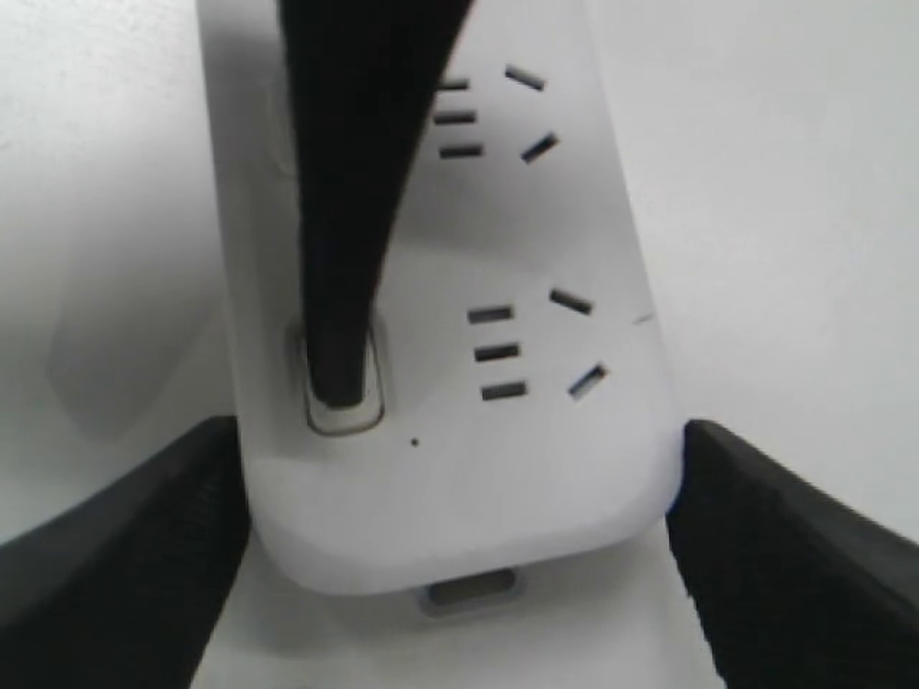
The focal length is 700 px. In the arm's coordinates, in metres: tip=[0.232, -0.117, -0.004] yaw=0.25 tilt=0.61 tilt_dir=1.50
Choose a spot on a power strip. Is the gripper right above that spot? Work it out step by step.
Power strip: pixel (521, 445)
Going straight down, the gripper lands at: (466, 501)
Offset right in the image ≈ 0.002 m
Offset up in the image ≈ 0.009 m
Image right, in the arm's axes = (cos(yaw), sin(yaw)) = (cos(0.25), sin(0.25)) = (0.969, 0.247)
Image up, in the arm's axes = (-sin(yaw), cos(yaw)) = (-0.247, 0.969)
Move = offset right · image right + offset up · image up = 0.002 · (0.969, 0.247) + 0.009 · (-0.247, 0.969) = (0.000, 0.009) m
New position = tip + move = (0.232, -0.117) + (0.000, 0.009) = (0.232, -0.108) m
Distance to move = √(0.000² + 0.009²) = 0.009 m
Lined up (within 0.02 m)? 0.009 < 0.02, so yes
